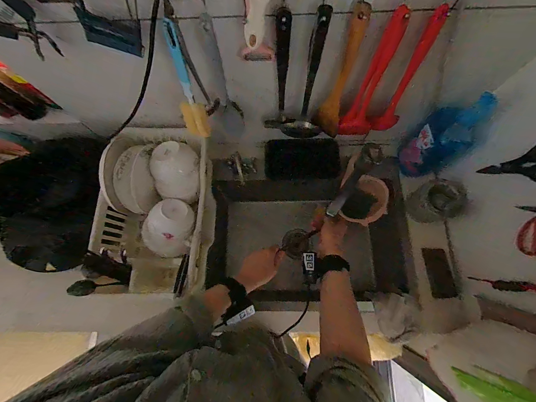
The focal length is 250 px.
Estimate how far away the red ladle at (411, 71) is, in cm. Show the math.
Edges: (449, 6), (379, 130)
Physical size ≈ 28.1 cm
Apparent size = √((449 − 379)² + (130 − 6)²) = 142 px
Depth = focal length × physical size / apparent size = 250 × 28.1 / 142 = 49.5 cm
